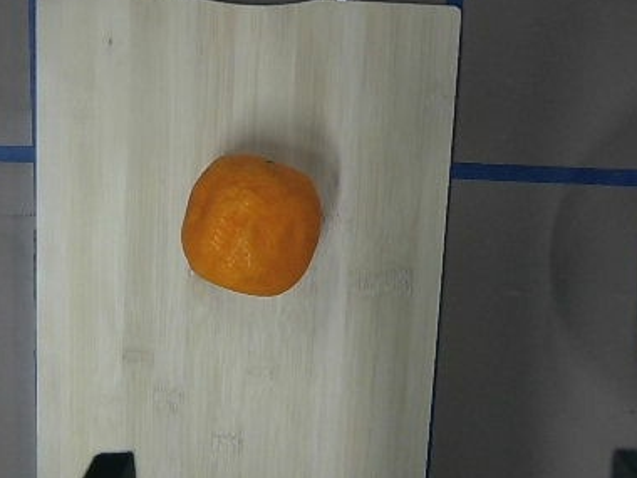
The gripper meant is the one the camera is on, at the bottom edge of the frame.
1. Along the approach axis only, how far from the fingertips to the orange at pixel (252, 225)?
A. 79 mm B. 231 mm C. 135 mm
B
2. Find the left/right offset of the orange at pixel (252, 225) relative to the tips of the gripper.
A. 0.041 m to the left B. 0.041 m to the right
A
